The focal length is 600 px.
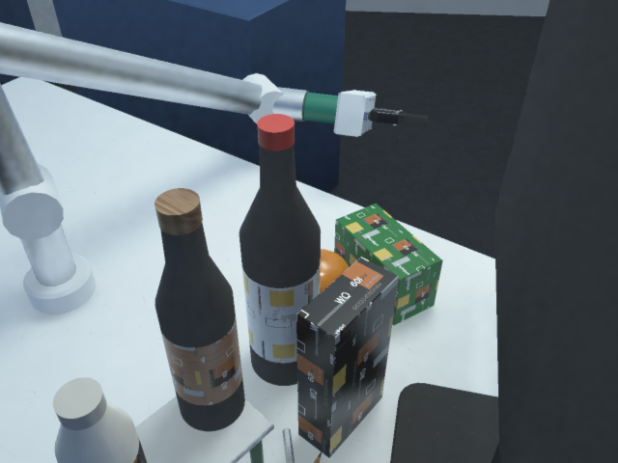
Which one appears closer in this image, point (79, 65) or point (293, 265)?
point (293, 265)

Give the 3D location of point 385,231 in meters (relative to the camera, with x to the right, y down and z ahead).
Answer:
(0.092, 0.001, 0.725)

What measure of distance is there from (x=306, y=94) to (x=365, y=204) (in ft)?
3.854

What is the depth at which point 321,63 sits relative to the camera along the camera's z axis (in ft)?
5.689

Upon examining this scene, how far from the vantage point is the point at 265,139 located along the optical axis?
0.476m

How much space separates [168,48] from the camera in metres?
1.599

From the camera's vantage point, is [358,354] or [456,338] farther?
[456,338]

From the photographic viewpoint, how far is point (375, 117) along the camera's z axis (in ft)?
2.818

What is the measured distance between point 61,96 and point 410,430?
93.4 cm

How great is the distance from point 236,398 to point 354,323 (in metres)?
0.126

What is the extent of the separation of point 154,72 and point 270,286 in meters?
0.324

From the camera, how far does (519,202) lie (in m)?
0.552

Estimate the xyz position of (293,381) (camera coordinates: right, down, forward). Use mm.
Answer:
(-17, 162, 643)

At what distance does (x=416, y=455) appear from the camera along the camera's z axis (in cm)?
57.4

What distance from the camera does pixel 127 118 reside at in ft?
3.581

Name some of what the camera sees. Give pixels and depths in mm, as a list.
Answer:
- bottle [197, 318]: 431 mm
- box [344, 353]: 494 mm

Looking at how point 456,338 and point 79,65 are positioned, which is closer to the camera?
point 79,65

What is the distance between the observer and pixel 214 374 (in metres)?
0.474
